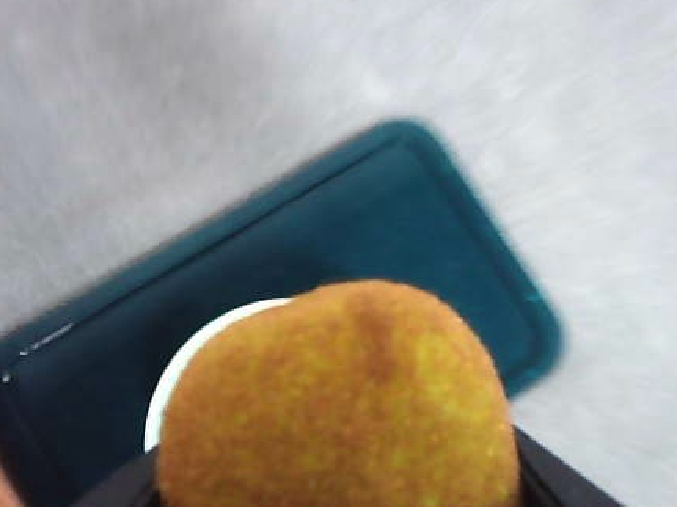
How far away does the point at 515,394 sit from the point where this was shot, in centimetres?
37.6 centimetres.
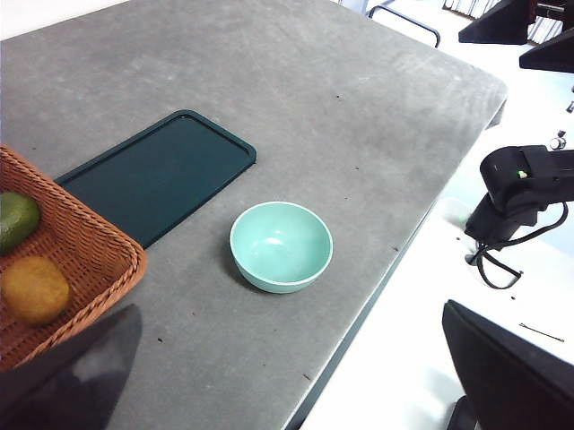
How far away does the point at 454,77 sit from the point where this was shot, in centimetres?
89.9 centimetres.
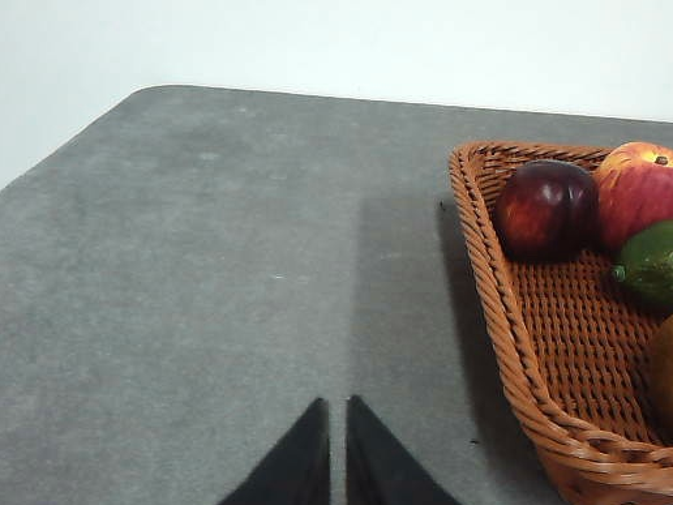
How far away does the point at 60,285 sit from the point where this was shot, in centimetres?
35.5 centimetres.
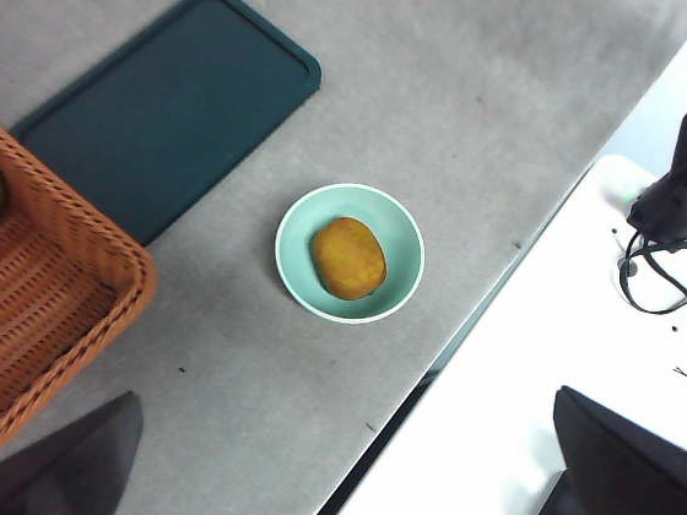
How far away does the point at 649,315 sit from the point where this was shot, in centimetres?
50.5 centimetres.
